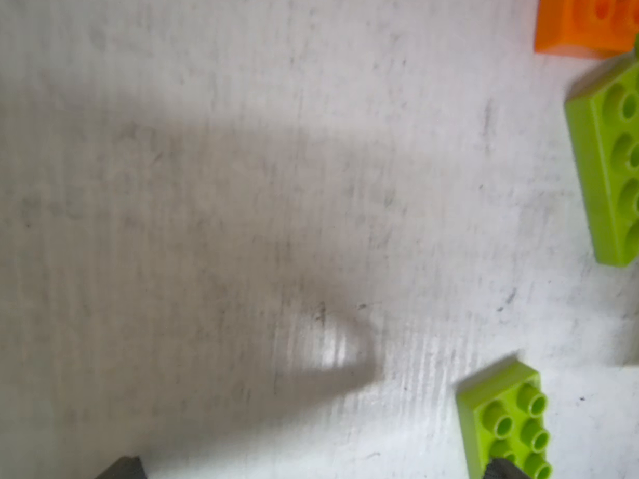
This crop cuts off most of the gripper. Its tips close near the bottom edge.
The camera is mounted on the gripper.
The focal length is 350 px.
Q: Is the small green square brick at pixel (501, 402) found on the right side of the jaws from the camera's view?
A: yes
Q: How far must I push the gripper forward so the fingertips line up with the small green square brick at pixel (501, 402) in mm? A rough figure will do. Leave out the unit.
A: 31
